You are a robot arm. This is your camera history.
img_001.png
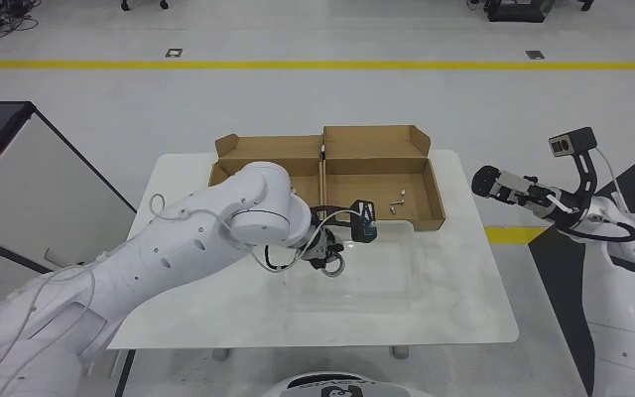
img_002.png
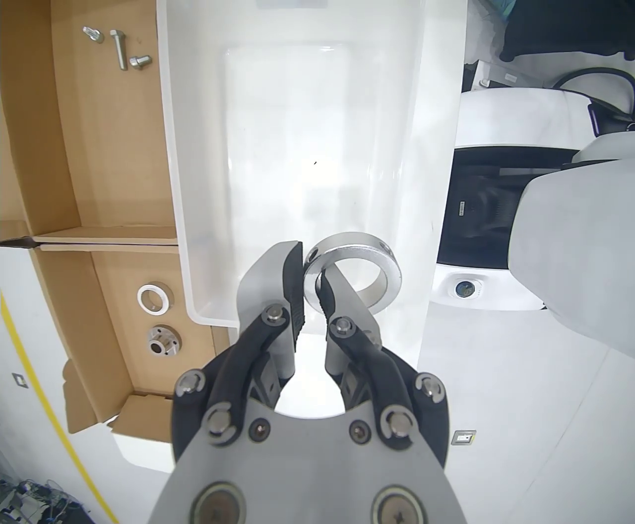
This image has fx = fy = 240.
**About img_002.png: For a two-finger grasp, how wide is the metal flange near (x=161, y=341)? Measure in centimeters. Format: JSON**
{"value_cm": 4.8}

